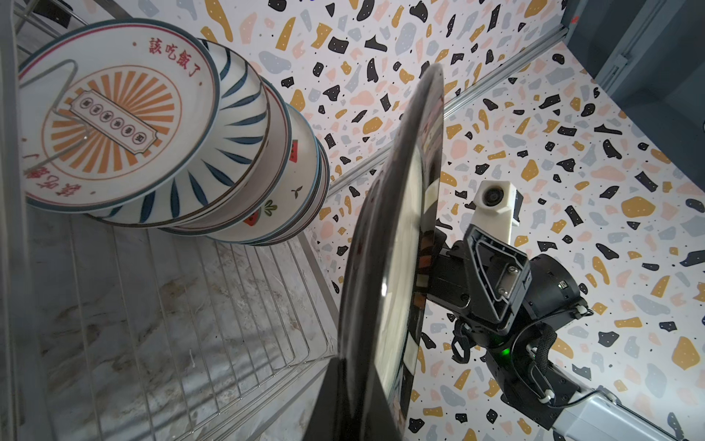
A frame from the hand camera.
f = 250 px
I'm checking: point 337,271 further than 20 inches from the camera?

Yes.

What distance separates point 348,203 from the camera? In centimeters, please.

88.2

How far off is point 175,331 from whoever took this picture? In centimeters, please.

26.4

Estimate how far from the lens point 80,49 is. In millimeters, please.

225

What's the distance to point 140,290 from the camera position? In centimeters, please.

25.2

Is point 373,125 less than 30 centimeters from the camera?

No.

